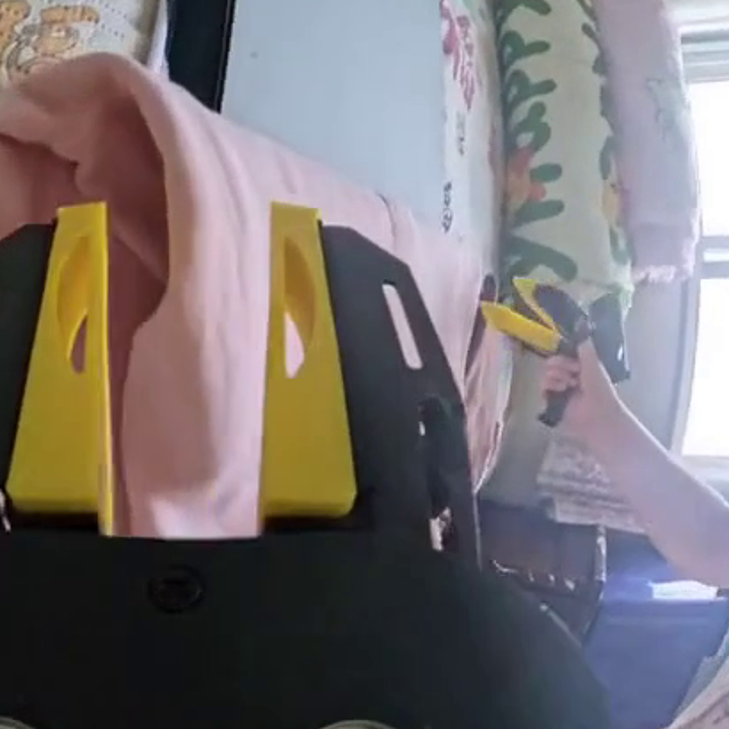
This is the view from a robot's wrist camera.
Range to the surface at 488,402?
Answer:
Looking through the camera, the surface at 488,402 is about 45 inches away.
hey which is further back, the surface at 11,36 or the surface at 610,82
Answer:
Comparing the surface at 610,82 and the surface at 11,36, the more distant object is the surface at 610,82.
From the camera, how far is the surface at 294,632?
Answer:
The surface at 294,632 is at a depth of 2 inches.
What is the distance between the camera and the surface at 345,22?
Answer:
From the lens, the surface at 345,22 is about 17 inches away.
